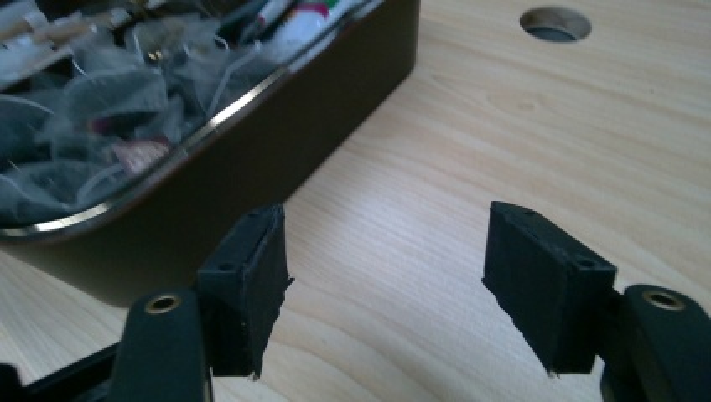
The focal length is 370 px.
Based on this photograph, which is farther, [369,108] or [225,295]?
[369,108]

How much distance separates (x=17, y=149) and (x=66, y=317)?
0.076 meters

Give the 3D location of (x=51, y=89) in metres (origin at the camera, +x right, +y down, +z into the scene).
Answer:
(-0.146, -0.054, 0.174)

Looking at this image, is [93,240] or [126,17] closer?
[93,240]

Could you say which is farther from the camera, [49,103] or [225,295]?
[49,103]

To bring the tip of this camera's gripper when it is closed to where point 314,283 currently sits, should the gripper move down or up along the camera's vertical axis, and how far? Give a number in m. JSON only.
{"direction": "down", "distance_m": 0.029}

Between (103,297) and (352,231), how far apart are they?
0.369ft

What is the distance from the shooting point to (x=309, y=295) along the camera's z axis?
0.531 ft

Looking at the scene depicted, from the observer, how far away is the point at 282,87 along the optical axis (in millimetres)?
149

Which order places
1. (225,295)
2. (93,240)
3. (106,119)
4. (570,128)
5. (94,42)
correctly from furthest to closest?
(570,128) > (94,42) > (106,119) > (93,240) > (225,295)

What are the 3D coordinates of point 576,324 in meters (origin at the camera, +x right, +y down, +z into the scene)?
(0.043, 0.024, 0.070)

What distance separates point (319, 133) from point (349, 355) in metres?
0.107

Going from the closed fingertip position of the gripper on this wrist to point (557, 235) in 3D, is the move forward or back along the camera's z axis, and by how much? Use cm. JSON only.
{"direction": "back", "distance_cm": 3.4}

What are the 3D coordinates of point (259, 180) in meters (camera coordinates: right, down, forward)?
(-0.043, -0.010, 0.164)

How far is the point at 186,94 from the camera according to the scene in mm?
167

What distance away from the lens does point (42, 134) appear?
0.530ft

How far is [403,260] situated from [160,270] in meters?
0.104

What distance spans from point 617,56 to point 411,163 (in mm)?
170

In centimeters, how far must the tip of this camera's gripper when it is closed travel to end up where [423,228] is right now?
7.0

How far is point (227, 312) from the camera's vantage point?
0.222 ft

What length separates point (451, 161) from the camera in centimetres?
20.0

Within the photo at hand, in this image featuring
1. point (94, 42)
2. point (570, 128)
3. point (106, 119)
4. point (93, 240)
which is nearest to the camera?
point (93, 240)

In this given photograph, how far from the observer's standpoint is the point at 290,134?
16.8 cm

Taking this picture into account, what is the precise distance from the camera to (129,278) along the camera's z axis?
0.142 meters

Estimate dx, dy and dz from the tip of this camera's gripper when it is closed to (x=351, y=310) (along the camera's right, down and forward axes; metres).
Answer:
(-0.010, 0.039, 0.045)

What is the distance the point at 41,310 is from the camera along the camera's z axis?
0.541ft
